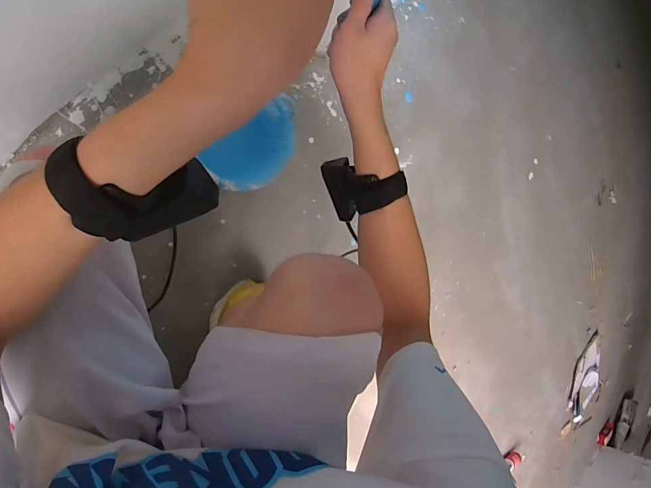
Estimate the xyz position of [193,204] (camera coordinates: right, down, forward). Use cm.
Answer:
(-7.7, -2.2, 23.1)

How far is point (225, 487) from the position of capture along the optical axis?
27.1 centimetres

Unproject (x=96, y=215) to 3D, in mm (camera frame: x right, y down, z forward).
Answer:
(-110, -12, 178)

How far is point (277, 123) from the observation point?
0.61m

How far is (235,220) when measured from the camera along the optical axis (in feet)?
2.35

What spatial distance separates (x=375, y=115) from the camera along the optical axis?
40.0 cm

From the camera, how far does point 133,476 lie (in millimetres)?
237

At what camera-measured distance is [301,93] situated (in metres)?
0.76

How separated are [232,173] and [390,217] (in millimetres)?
267

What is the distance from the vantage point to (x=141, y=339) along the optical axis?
317 mm

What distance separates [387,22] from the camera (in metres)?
0.38

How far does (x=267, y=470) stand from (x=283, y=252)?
50.2 cm

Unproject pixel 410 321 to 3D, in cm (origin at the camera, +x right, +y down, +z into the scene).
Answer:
(9.4, 8.4, 43.4)

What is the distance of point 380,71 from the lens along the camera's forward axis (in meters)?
0.39
